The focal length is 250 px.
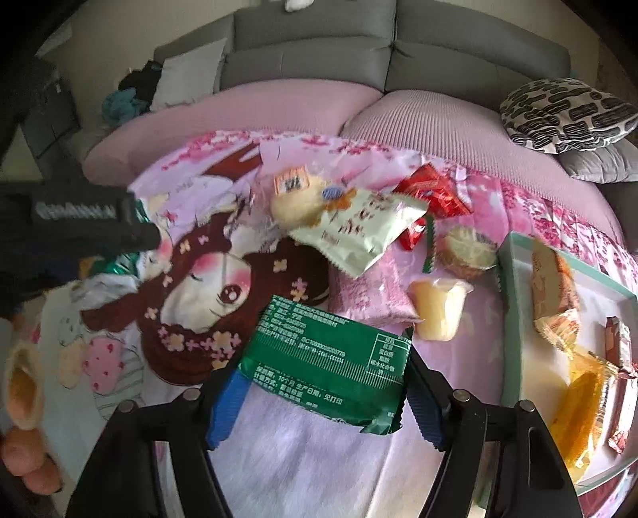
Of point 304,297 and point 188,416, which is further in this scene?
point 304,297

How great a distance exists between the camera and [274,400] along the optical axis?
145 millimetres

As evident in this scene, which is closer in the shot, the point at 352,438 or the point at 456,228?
the point at 352,438

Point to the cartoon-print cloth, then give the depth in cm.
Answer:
(191, 279), 20.2 cm

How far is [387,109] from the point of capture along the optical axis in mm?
450

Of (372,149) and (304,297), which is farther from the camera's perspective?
(372,149)

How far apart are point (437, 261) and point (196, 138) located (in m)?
0.498

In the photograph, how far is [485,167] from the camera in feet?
1.007

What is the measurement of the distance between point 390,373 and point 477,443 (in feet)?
0.161

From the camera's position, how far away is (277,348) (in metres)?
0.098

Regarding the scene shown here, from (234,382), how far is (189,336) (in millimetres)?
109

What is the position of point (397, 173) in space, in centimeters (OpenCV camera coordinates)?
(9.2, -13.3, 27.6)

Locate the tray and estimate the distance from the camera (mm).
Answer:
(514,319), 139 mm

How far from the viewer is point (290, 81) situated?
2.284 feet

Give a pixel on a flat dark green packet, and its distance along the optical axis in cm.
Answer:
(331, 359), 9.7 cm

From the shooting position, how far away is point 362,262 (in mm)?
150

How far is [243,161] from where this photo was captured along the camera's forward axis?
302 mm

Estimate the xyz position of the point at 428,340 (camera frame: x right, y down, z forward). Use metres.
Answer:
(0.071, 0.040, 0.154)

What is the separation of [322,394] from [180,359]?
0.434ft

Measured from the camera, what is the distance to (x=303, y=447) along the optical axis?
0.416 feet
